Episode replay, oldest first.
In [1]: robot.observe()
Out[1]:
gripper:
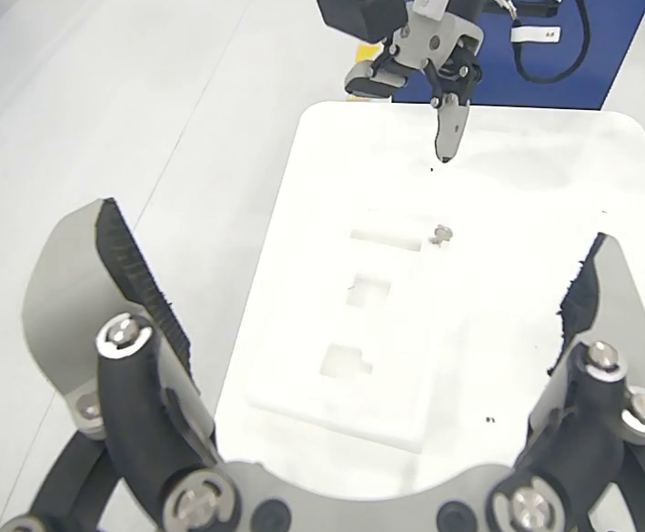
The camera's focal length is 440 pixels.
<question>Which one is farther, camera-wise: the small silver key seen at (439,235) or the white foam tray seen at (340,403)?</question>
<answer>the small silver key</answer>
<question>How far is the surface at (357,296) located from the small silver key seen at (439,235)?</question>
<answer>140 mm</answer>
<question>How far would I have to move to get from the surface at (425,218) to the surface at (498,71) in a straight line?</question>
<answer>353 mm</answer>
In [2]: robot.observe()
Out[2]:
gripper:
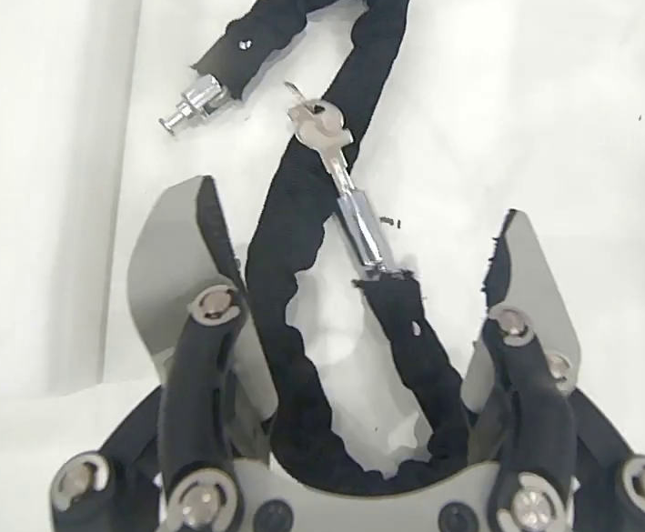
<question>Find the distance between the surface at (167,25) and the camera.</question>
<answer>231 mm</answer>
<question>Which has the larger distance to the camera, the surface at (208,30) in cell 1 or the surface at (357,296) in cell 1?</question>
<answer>the surface at (208,30) in cell 1</answer>
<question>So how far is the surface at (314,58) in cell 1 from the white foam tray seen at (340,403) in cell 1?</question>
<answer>1698 mm</answer>
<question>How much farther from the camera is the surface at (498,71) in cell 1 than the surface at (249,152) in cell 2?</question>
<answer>505 mm</answer>
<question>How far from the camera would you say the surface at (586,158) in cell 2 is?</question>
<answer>227 mm</answer>
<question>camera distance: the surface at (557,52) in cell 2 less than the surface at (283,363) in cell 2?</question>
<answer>nope</answer>
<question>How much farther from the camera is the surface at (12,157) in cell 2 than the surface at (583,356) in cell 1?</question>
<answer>107 mm</answer>
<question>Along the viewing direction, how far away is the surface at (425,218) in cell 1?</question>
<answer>614 mm</answer>
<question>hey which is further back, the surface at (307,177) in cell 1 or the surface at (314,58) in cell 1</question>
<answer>the surface at (314,58) in cell 1</answer>
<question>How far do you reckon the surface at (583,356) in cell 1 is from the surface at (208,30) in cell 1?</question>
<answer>2336 mm</answer>
